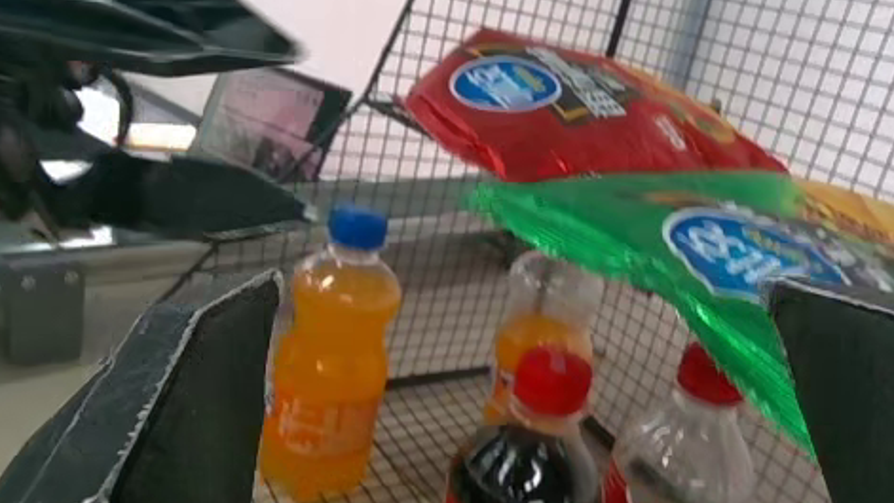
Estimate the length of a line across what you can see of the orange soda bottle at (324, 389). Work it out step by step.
True size ≈ 15.7 cm
Edges: (306, 501), (355, 207)
Size in the image = sqrt((355 - 306)^2 + (501 - 207)^2) = 298 px
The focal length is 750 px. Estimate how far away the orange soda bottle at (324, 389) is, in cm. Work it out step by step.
Distance from the camera = focal length * true size / size in the image = 750 * 15.7 / 298 = 39.5 cm
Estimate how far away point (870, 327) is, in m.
0.081
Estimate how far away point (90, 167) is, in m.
0.215
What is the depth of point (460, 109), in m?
0.333
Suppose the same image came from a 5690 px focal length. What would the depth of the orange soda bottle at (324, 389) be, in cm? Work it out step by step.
Distance from the camera = focal length * true size / size in the image = 5690 * 15.7 / 298 = 299.8 cm
